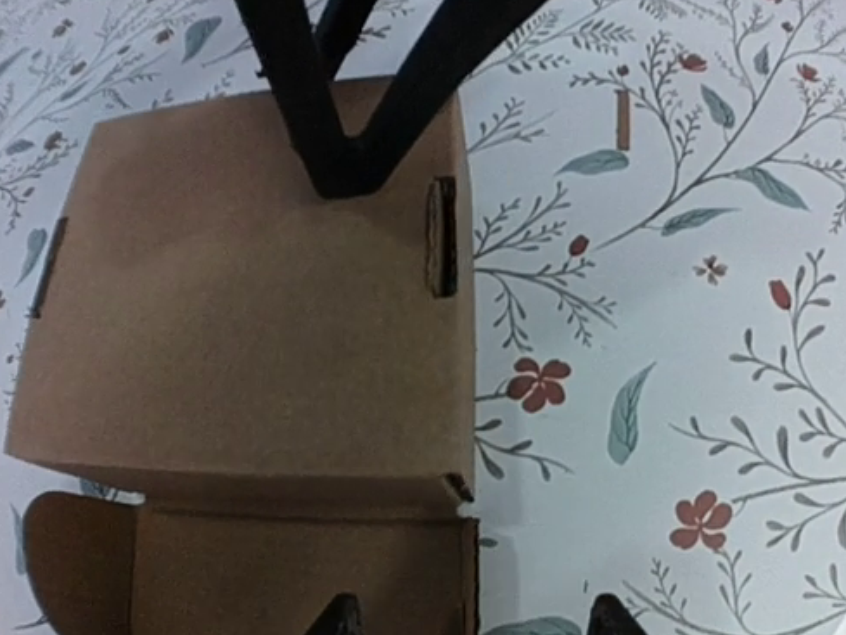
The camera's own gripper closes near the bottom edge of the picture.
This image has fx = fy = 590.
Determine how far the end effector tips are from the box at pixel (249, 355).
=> 0.07 m.
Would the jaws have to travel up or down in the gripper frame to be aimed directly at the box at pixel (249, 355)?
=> Up.
